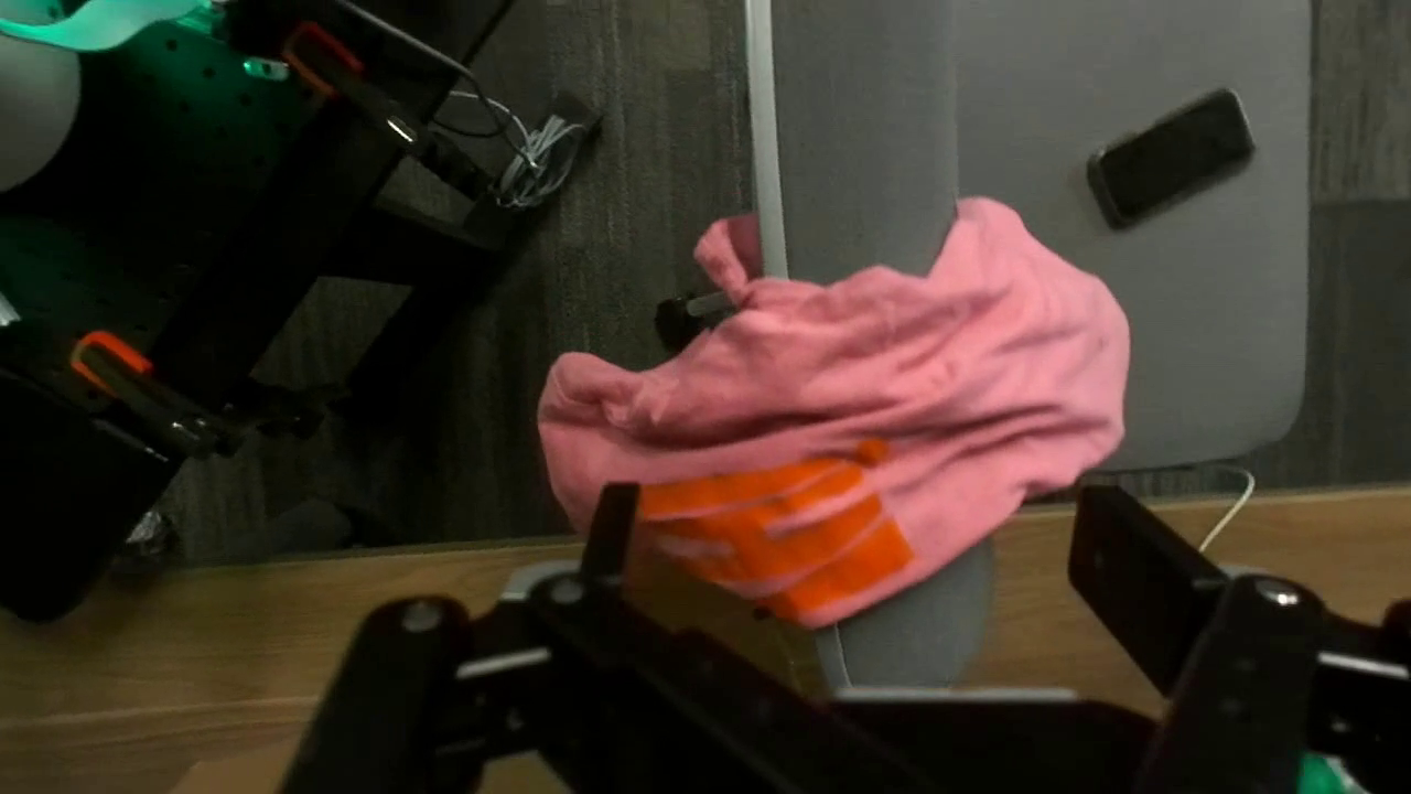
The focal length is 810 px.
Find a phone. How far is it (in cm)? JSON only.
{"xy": [1171, 157], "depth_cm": 77.3}
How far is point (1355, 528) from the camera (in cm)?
67.2
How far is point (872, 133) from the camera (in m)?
0.27
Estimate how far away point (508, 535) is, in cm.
136.2
